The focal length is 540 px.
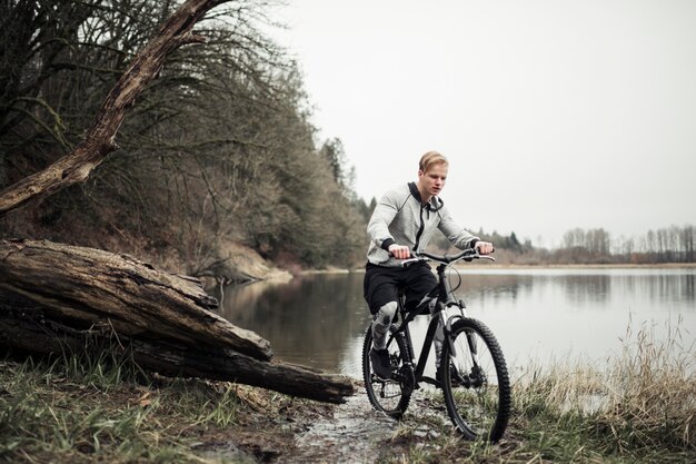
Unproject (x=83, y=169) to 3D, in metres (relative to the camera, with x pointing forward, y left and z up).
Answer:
(5.29, 2.59, 0.61)

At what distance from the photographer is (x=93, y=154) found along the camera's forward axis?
17.3ft

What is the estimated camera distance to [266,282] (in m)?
32.5

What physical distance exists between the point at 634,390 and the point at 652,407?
353mm

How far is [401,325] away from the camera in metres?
4.55

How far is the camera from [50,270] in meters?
3.97

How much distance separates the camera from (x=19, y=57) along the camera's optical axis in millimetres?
10492

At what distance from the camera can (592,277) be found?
4272 centimetres

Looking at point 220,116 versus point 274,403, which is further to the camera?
point 220,116

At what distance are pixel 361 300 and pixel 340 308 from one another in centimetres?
362

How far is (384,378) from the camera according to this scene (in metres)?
4.59

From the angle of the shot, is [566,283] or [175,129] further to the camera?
[566,283]

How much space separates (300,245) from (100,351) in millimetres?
35745

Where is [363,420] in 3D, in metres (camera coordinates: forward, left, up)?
(4.52, -0.13, -1.57)

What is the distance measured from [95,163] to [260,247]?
3368 cm

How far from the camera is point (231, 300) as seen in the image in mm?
17500

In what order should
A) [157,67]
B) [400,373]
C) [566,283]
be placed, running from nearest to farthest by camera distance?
[400,373], [157,67], [566,283]

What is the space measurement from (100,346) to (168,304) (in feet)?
2.21

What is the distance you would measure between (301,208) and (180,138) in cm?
2349

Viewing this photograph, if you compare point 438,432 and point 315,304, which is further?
point 315,304

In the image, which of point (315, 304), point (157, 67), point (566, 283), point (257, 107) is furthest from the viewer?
point (566, 283)

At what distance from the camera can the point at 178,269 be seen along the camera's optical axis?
1881 centimetres

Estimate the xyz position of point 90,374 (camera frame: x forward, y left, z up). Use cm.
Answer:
(384, 183, -101)
